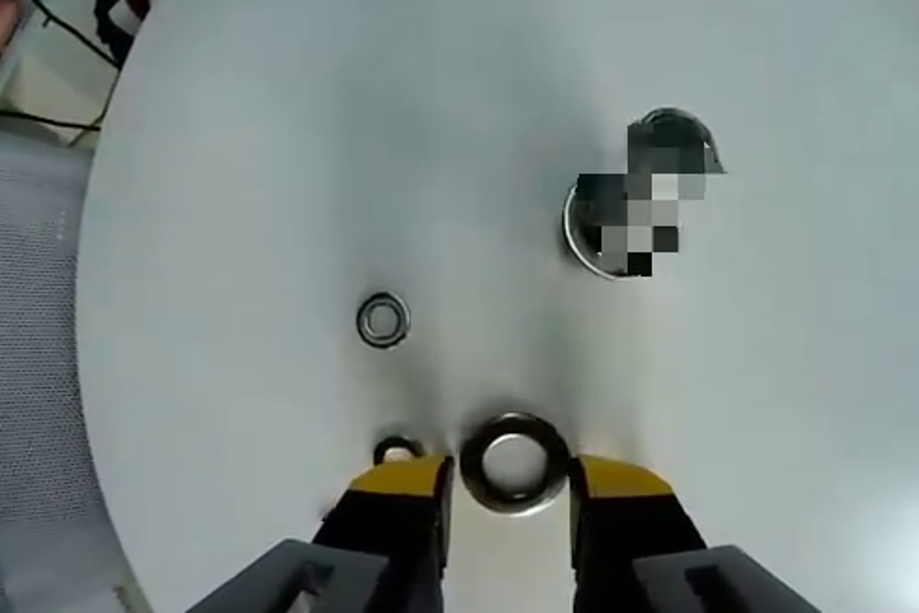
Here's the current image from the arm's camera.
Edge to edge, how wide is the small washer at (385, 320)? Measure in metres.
Roughly 0.019 m
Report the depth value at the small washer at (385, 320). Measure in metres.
Roughly 0.134 m
